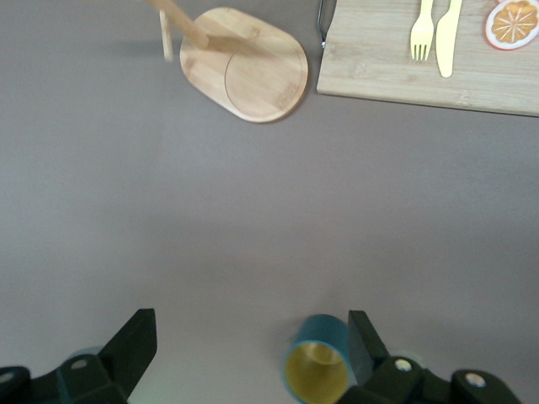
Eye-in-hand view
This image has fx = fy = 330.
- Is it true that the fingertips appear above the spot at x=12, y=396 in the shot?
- Yes.
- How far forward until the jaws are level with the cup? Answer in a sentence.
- To be level with the cup, the gripper must still advance 27.0 cm.
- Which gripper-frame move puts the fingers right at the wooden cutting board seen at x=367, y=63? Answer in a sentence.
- Your fingertips get to the wooden cutting board seen at x=367, y=63 if you move the hand 13.7 cm to the right, 22.7 cm up and 28.9 cm forward.
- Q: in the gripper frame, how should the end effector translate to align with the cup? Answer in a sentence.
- Before approaching the cup, the arm must first move 7.2 cm to the right and 19.1 cm down.
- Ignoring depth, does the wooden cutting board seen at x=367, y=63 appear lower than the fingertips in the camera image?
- No.
